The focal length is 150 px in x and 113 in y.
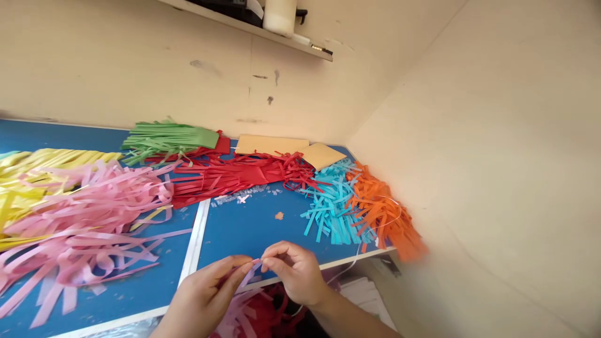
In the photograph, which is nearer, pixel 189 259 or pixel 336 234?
pixel 189 259

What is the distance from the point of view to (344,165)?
588 mm

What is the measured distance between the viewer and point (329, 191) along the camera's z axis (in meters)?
0.479

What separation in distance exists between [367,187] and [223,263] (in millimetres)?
457

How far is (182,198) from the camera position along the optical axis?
356 mm

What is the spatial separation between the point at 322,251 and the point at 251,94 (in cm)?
62.8

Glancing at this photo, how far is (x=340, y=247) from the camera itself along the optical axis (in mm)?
373

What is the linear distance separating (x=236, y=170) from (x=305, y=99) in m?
0.406

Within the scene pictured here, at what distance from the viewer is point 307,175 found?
0.500 m

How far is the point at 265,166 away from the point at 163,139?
0.306 m

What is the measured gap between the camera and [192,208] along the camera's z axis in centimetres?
35.0

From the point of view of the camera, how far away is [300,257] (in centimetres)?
23.4

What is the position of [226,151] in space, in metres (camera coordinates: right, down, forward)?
(-0.278, -0.084, 0.527)

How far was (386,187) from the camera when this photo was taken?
56.9 centimetres

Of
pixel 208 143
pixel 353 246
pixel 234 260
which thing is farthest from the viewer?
pixel 208 143

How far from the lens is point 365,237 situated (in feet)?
1.341

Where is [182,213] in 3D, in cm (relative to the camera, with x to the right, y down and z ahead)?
(-27.7, 13.4, 33.7)

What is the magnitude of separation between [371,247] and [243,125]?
0.676m

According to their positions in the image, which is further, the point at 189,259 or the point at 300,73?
the point at 300,73

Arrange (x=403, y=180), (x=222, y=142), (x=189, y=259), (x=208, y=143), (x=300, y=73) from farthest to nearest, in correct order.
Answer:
1. (x=403, y=180)
2. (x=222, y=142)
3. (x=208, y=143)
4. (x=300, y=73)
5. (x=189, y=259)

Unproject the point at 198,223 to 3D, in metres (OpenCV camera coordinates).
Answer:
(-0.235, 0.162, 0.328)

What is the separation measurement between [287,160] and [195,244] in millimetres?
363

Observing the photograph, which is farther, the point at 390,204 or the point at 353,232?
the point at 390,204
